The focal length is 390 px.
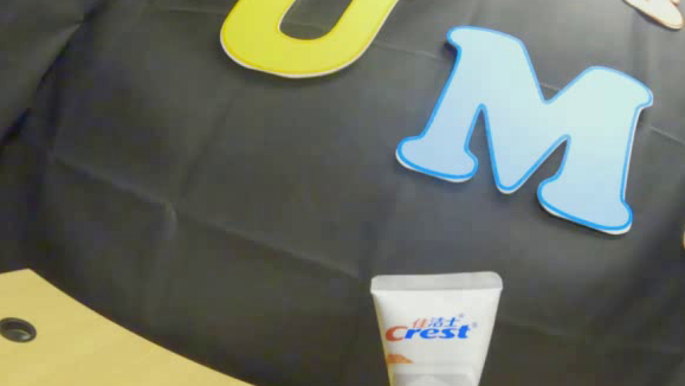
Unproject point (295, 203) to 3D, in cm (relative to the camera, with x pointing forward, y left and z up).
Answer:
(59.3, 7.5, -1.6)

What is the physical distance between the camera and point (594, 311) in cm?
50.7

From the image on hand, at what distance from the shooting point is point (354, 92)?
0.635 metres

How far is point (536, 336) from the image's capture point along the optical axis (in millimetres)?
508

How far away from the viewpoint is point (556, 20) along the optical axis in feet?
2.068

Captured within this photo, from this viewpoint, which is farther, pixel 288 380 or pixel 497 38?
pixel 497 38

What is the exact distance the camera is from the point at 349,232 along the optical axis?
577 millimetres

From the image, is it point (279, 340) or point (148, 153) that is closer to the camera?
point (279, 340)

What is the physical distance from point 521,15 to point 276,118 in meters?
0.535

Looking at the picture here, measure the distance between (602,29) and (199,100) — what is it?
2.726 ft

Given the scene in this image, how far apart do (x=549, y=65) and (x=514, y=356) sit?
60.7 cm

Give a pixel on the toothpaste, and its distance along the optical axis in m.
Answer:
[437,373], 0.095 m

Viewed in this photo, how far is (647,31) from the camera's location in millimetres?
591

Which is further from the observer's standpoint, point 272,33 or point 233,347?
point 272,33

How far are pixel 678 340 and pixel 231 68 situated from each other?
1.060m

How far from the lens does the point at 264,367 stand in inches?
21.01

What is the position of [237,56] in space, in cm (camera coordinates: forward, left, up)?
(66.8, 21.3, 29.5)

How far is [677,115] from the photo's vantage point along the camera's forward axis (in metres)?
0.556
